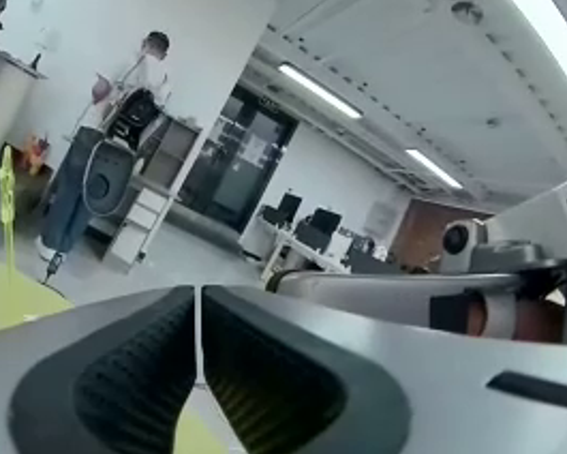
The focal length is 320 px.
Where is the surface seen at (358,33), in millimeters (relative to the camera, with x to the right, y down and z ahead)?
(796, -1755, 2738)

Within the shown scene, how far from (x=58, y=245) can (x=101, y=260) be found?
536mm

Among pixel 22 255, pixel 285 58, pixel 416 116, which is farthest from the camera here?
pixel 416 116

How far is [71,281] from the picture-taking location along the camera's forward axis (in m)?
1.713

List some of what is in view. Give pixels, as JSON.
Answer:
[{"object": "stick", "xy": [5, 206]}]

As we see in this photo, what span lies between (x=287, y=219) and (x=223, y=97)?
2.275 meters

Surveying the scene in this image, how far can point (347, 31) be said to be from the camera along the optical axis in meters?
2.757

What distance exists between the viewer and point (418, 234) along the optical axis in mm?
5639

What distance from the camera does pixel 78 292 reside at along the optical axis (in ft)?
5.483

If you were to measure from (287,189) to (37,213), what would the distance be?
327.5 cm

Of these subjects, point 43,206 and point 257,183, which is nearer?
point 43,206

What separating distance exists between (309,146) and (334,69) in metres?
1.187

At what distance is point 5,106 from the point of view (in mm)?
1550

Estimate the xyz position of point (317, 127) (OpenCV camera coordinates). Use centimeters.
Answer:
(52.4, -138.2, 453.4)

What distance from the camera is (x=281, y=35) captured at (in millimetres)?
3300

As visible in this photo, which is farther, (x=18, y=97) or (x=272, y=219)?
(x=272, y=219)

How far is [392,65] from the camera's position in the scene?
305.6cm

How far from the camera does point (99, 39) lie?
2014mm
